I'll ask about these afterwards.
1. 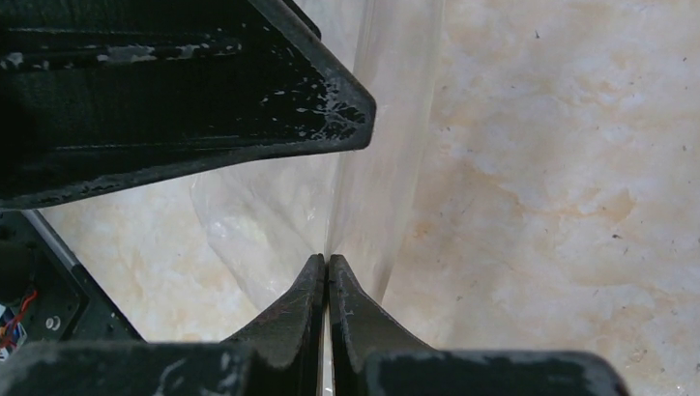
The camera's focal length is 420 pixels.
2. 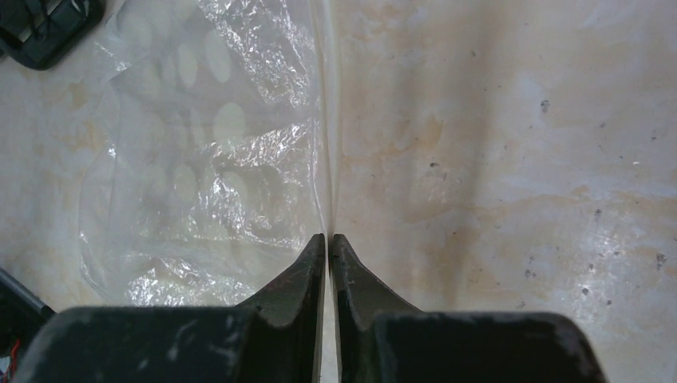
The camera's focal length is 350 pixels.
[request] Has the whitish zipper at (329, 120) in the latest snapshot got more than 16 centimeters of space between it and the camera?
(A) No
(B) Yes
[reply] B
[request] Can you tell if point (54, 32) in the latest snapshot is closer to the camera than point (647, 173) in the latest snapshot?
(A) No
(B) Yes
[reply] A
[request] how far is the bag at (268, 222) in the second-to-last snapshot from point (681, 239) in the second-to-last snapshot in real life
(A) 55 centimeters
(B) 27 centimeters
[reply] B
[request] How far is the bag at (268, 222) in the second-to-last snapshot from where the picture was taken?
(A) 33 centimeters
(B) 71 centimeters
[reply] A
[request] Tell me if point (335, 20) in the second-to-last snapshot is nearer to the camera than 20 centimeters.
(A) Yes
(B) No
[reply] B
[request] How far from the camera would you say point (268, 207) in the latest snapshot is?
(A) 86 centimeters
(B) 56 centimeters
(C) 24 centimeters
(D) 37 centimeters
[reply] C
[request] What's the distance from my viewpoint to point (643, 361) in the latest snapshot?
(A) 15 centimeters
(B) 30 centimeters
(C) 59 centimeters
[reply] A
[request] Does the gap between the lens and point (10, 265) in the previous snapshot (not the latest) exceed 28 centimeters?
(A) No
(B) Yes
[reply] B
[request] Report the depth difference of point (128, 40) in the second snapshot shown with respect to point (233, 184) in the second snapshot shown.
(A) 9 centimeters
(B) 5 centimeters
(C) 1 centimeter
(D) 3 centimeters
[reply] B
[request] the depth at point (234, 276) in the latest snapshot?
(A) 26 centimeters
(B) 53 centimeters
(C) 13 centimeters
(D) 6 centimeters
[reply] A
